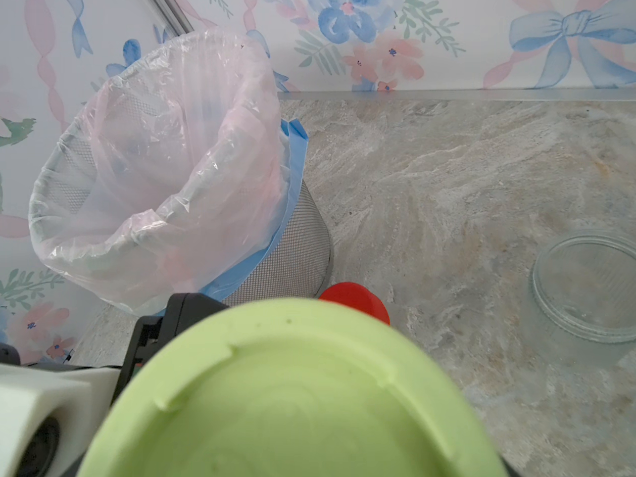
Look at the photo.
**Less than 64cm from the camera: is that where the point at (259,81) is? (Y/N)**
Y

**What is the distance between the camera and the point at (12,210)?**
About 54.2cm

**Estimate the real-world distance between the point at (7,340) and the point at (329,98).**
About 72.2cm

